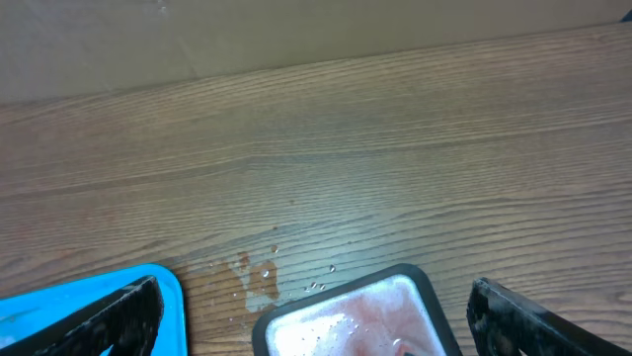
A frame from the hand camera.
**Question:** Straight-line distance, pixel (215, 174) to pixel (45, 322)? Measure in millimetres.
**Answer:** I'd say 257 millimetres.

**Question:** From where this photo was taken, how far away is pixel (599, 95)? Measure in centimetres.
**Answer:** The camera is 44.2 centimetres from pixel (599, 95).

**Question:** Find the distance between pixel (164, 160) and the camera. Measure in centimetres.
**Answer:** Close to 45.2 centimetres.

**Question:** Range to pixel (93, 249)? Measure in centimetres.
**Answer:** 40.6 centimetres or so.

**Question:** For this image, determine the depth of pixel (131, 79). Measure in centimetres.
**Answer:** Approximately 49.8 centimetres.

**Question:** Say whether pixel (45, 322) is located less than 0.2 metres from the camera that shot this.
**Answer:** No

